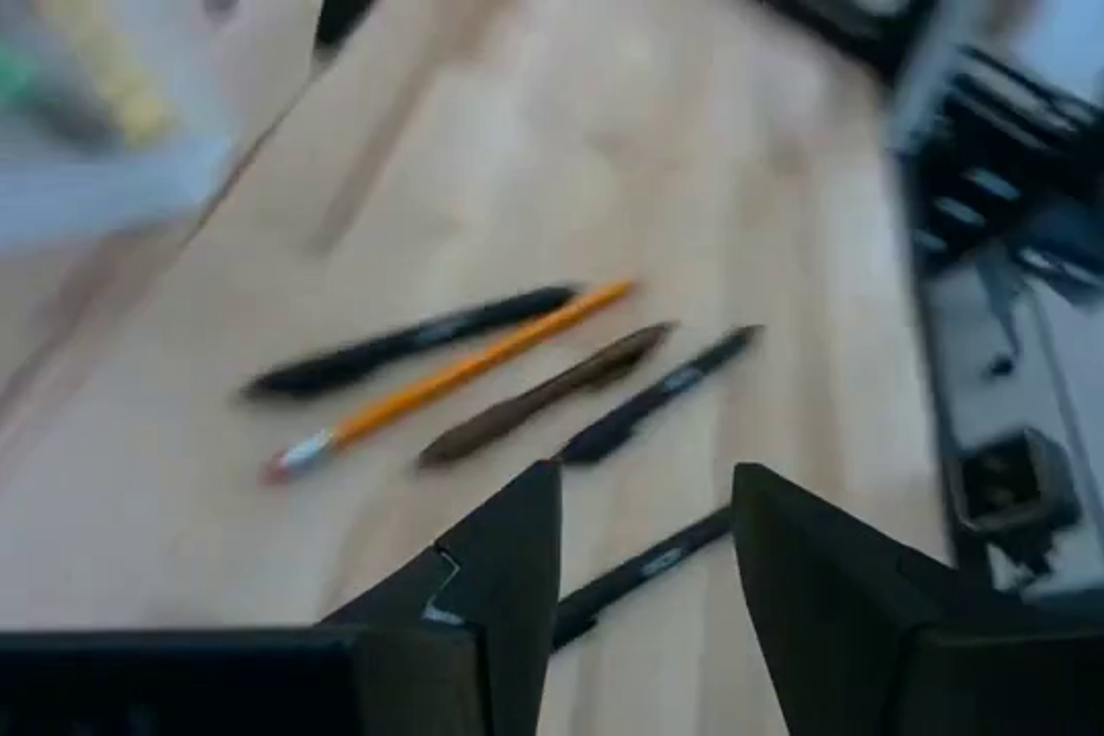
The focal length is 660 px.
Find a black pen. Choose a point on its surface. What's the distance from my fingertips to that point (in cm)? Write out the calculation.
Where the fingertips would meet: pixel (649, 490), depth ≈ 11.0 cm
Black pen: pixel (303, 379), depth ≈ 22.5 cm
Ahead = object depth − fingertip depth = 22.5 − 11.0 = 11.5 cm
Right of the fingertips ≈ -10.7 cm
Down from the fingertips ≈ -1.8 cm
Distance = √(ahead² + right² + down²) = √(11.5² + (-10.7)² + (-1.8)²) = 15.8 cm
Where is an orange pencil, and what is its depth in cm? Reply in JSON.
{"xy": [467, 369], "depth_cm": 25.6}
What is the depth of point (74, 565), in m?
0.177
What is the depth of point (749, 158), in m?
0.432
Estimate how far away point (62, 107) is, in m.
0.238
